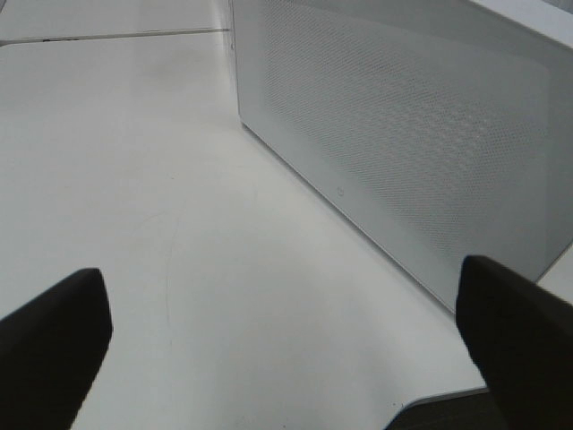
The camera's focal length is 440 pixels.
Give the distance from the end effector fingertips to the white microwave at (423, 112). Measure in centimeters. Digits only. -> 20.6
